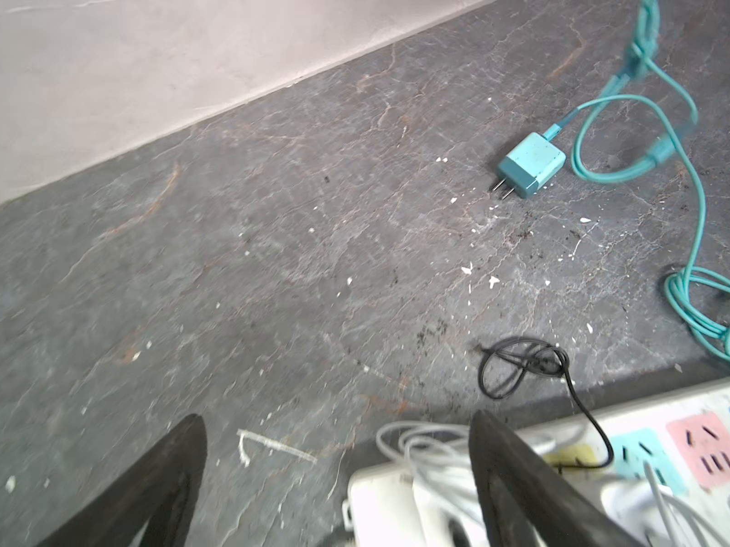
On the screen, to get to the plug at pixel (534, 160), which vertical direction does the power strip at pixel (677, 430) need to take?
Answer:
up
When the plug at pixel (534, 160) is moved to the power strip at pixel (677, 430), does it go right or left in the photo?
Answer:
right
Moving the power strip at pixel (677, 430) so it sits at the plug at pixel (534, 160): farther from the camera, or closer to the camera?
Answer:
farther
